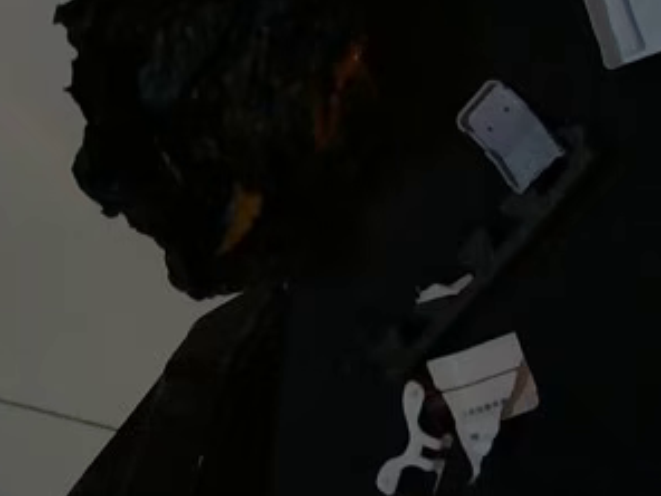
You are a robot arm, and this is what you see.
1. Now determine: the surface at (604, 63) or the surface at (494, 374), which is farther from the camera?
surface at (494, 374)
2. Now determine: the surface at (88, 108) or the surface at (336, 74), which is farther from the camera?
surface at (88, 108)
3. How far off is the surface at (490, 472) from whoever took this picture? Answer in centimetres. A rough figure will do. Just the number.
67
